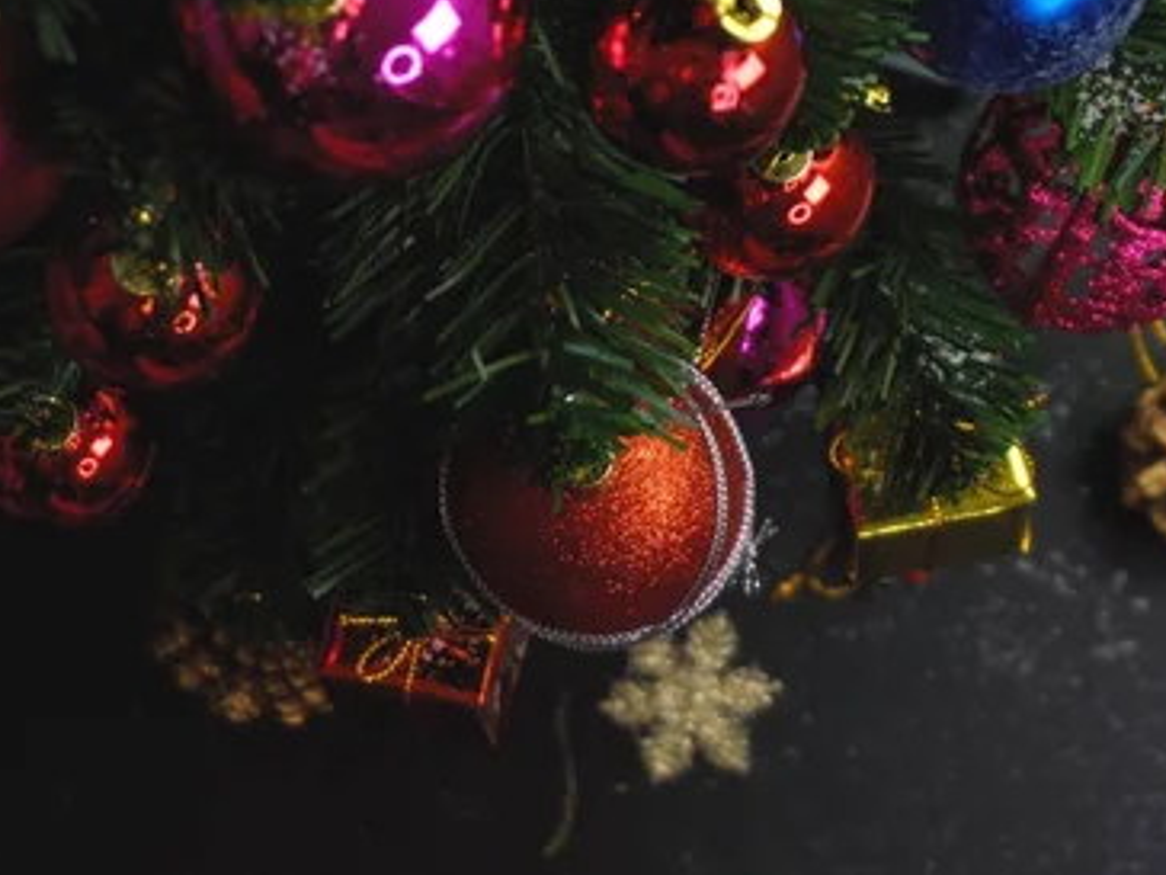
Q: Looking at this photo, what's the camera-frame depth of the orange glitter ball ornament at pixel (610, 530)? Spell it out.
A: Fifty-three centimetres.
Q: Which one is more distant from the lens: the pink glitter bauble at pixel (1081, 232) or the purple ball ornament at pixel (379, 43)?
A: The pink glitter bauble.
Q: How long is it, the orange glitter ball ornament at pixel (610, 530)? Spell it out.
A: Six centimetres.
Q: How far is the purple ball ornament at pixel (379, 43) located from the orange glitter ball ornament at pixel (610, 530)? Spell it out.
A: Thirteen centimetres.
